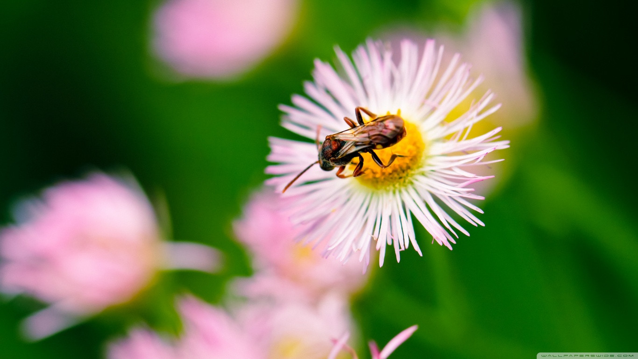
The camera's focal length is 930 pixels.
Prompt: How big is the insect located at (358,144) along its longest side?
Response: 0.010 m

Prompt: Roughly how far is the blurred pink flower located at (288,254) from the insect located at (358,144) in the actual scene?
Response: 0.016 m

